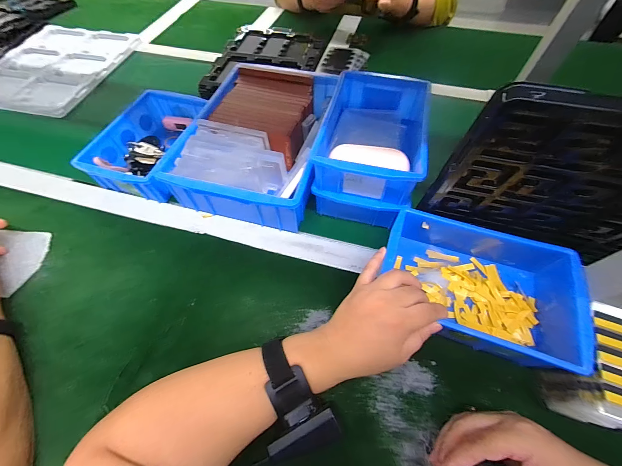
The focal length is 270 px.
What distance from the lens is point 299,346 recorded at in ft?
0.845

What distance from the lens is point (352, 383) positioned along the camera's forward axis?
0.297 m

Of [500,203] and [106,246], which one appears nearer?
[500,203]

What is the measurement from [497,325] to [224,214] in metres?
0.387

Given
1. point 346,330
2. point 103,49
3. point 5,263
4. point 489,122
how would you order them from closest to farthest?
point 489,122 → point 346,330 → point 5,263 → point 103,49

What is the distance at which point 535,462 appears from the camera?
0.686 feet

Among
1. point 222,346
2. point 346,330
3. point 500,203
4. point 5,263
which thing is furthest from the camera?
point 5,263

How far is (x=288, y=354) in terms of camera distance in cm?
25.1

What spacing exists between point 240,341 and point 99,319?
181mm

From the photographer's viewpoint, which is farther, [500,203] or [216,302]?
[216,302]

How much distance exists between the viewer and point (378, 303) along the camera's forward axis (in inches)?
10.10

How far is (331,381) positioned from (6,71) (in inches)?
39.01

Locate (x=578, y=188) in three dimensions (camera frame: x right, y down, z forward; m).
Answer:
(0.238, -0.040, 0.239)

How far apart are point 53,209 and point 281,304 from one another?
403 millimetres

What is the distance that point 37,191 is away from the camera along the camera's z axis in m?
0.460

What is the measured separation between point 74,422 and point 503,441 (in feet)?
1.332

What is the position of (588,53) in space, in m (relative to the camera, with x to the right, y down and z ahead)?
(0.855, -0.554, 0.830)

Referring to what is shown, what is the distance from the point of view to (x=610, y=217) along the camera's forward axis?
0.259m

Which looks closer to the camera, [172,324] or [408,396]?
[408,396]

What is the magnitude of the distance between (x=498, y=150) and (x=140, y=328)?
0.423 metres

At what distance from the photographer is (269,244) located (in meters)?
0.388

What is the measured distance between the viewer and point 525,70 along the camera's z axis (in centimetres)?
49.8

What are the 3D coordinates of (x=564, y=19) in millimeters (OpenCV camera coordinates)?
(398, -335, 423)
